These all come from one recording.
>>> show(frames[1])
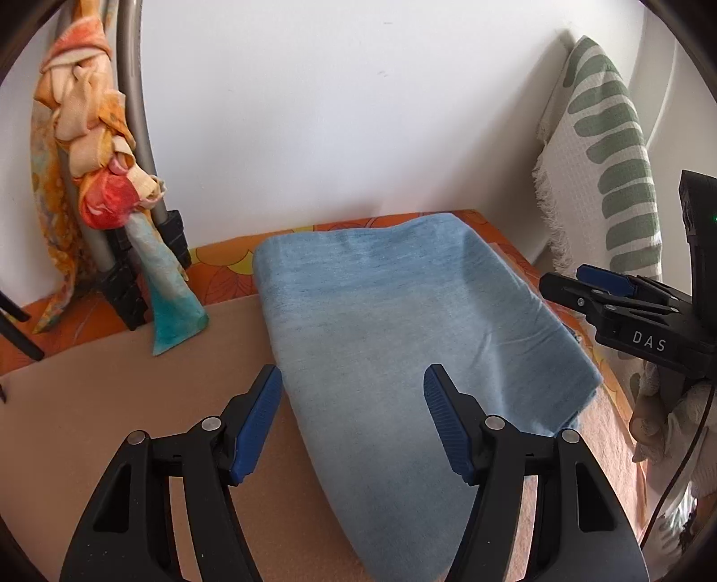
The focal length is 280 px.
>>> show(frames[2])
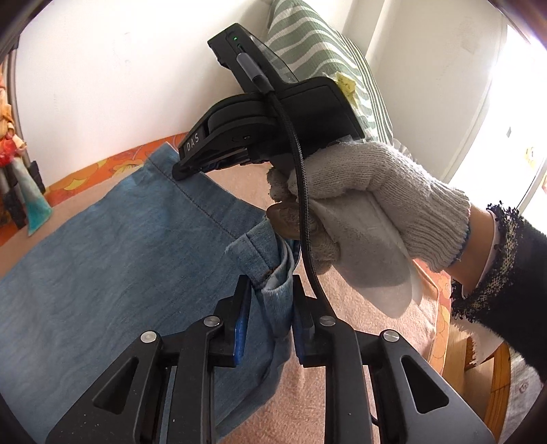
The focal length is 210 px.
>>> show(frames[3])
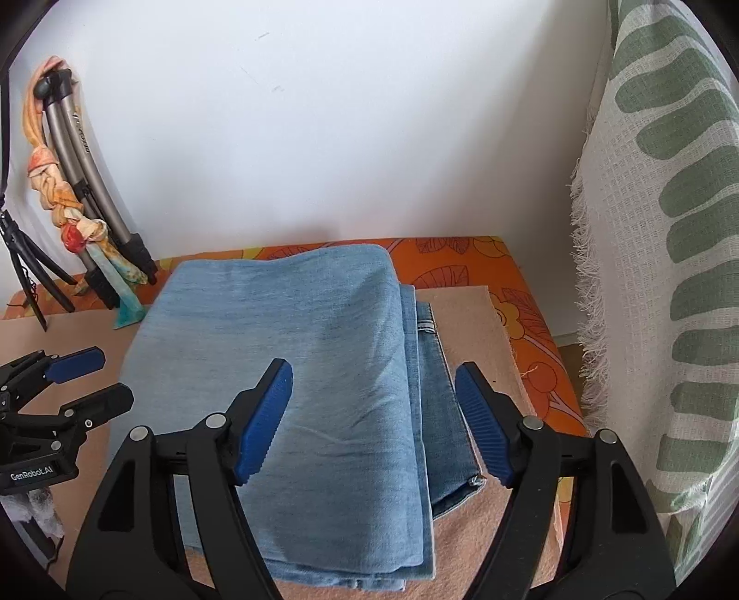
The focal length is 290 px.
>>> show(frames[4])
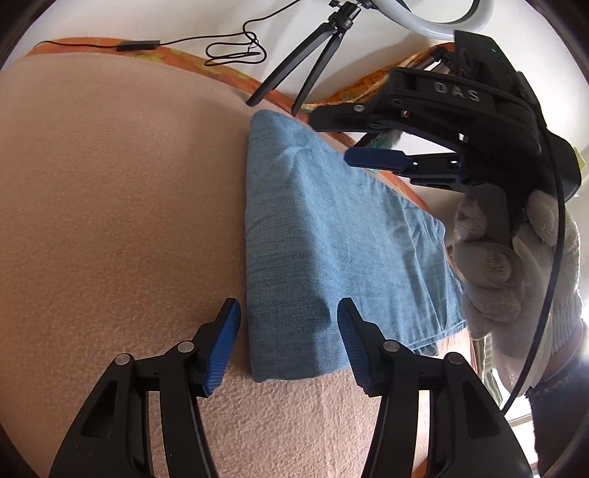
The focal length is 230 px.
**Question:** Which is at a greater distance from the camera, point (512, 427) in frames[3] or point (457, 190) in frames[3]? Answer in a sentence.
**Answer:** Depth comparison of point (512, 427) in frames[3] and point (457, 190) in frames[3]: the farther is point (457, 190) in frames[3].

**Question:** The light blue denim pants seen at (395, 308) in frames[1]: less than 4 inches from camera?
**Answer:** No

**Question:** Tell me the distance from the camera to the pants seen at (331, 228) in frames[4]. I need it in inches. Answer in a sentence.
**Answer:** The range from the camera to the pants seen at (331, 228) in frames[4] is 7.1 inches.

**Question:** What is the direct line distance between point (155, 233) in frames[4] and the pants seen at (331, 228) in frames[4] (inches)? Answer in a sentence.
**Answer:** The actual distance between point (155, 233) in frames[4] and the pants seen at (331, 228) in frames[4] is close to 5.1 inches.

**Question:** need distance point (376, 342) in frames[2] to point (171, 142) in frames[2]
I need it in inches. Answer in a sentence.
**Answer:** Taking depth into account, point (376, 342) in frames[2] and point (171, 142) in frames[2] are 20.4 inches apart.

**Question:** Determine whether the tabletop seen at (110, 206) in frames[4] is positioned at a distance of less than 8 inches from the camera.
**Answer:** Yes

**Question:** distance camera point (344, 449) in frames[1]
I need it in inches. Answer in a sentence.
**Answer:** The camera sees point (344, 449) in frames[1] at a depth of 4.9 inches.

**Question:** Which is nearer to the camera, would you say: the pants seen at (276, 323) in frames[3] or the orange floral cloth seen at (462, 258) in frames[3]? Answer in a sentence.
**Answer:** Out of the pants seen at (276, 323) in frames[3] and the orange floral cloth seen at (462, 258) in frames[3], closest to the camera is the pants.

